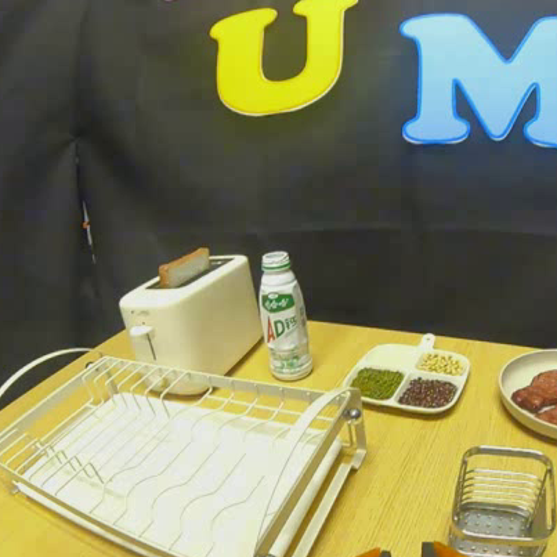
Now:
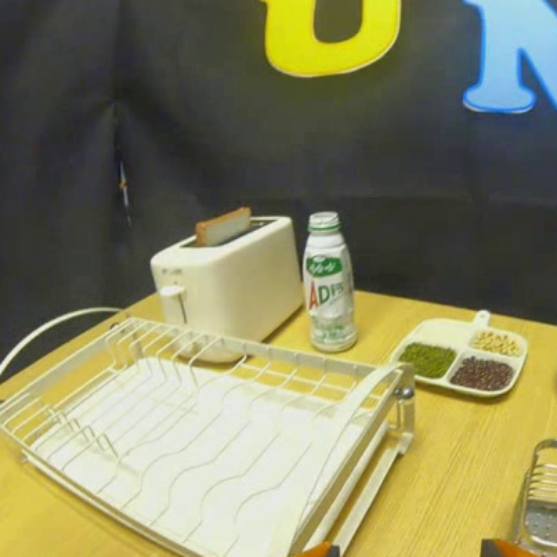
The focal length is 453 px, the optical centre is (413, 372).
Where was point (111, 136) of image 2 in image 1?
[74, 175]
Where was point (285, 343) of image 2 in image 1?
[246, 374]
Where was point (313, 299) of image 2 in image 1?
[270, 332]
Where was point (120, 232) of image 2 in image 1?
[86, 269]
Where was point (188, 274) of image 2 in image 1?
[154, 315]
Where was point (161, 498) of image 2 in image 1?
[144, 517]
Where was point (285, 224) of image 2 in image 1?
[241, 262]
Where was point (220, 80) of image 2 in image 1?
[175, 120]
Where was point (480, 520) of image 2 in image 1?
[428, 523]
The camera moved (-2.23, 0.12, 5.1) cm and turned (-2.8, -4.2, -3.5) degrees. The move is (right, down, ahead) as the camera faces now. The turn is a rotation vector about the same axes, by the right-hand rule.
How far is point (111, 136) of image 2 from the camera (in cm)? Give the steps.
Match in image 1: (74, 175)
Lens distortion: too large to triangulate
Estimated depth ≈ 77.6 cm
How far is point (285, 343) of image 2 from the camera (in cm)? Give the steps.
Match in image 1: (246, 374)
Lens distortion: too large to triangulate
Estimated depth ≈ 61.1 cm
